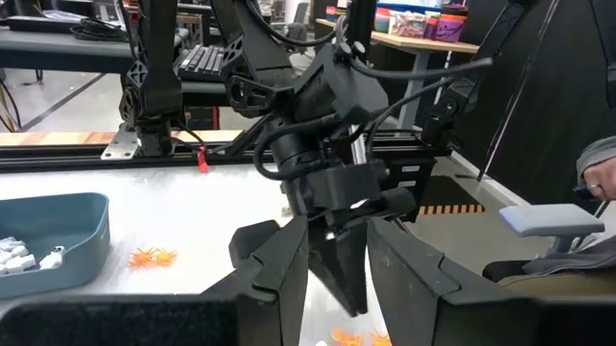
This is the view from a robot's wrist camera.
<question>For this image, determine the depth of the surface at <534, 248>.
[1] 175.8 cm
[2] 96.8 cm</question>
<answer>[1]</answer>
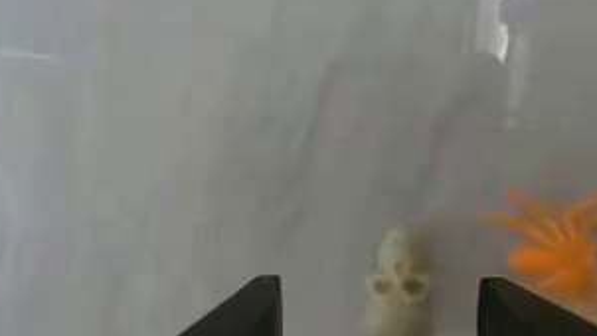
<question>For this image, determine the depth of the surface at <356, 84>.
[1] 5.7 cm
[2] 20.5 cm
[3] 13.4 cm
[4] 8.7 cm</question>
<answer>[3]</answer>
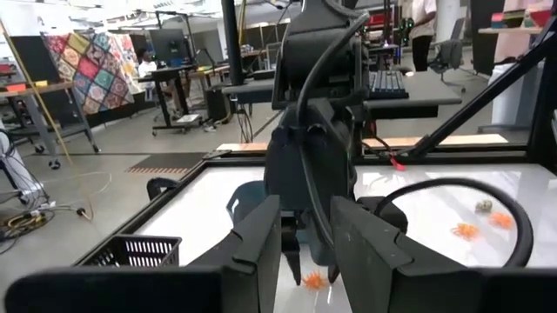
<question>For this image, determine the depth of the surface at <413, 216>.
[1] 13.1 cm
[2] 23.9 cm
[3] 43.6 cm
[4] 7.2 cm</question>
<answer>[3]</answer>
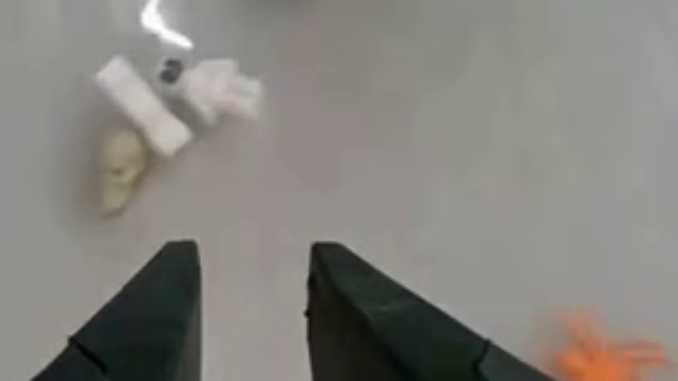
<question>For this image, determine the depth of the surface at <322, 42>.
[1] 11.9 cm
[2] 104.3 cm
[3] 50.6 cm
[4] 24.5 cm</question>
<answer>[4]</answer>
